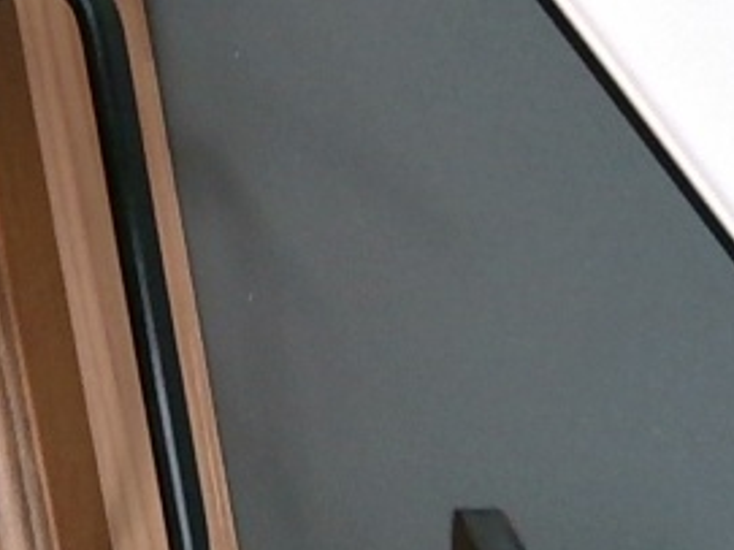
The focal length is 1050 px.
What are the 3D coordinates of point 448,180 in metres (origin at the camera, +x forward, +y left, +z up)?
(0.362, -0.027, 0.033)

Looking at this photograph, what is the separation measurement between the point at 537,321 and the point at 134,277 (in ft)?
0.56

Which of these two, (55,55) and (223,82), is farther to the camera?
(223,82)

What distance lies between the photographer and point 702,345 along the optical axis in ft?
1.20

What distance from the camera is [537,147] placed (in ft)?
1.17

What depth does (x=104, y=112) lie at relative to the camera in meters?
0.23

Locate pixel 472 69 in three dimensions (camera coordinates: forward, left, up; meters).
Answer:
(0.352, -0.034, 0.069)

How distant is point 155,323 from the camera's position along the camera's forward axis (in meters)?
0.24

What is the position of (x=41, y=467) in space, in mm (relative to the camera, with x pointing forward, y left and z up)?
(243, 77, -46)

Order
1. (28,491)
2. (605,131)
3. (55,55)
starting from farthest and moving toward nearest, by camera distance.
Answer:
(605,131), (55,55), (28,491)

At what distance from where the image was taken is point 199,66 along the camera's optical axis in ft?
1.19

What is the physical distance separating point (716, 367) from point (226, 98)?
18.6 cm

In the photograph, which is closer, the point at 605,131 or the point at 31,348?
the point at 31,348

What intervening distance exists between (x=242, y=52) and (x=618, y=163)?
0.13 metres

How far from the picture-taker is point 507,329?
0.37 m

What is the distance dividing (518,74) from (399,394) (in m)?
0.12

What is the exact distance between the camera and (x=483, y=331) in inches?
14.73

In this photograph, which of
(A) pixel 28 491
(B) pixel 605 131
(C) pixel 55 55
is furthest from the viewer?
(B) pixel 605 131

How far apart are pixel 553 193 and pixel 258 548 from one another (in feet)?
0.57

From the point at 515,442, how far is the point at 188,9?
0.622 ft

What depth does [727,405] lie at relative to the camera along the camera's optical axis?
1.215 feet

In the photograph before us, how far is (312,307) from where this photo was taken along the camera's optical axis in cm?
37.9

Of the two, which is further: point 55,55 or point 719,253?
point 719,253
